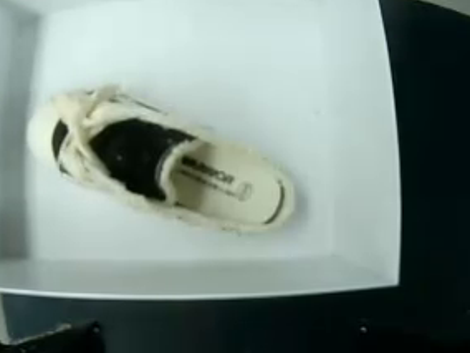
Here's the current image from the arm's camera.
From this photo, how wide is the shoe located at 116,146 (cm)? 7.7 centimetres
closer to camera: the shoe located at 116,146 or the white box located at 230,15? The shoe
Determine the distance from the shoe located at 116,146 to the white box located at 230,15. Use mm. 192 millimetres
